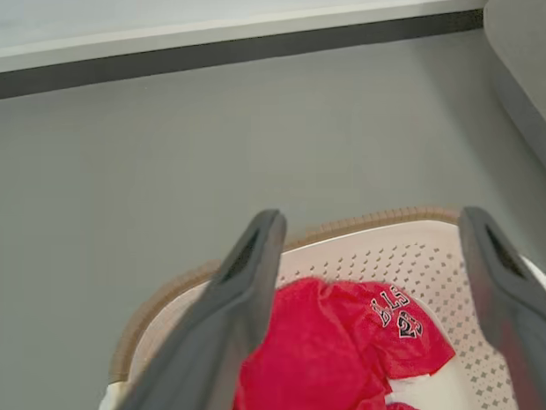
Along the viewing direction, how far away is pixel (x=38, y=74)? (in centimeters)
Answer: I'd estimate 57.9 centimeters.
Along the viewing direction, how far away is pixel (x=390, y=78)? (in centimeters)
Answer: I'd estimate 61.6 centimeters.
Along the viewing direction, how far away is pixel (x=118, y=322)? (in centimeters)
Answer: I'd estimate 46.2 centimeters.
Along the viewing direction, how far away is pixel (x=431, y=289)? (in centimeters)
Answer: I'd estimate 41.2 centimeters.
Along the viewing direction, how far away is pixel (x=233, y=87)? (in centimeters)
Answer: I'd estimate 60.9 centimeters.
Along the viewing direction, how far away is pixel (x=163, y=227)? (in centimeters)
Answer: I'd estimate 51.2 centimeters.
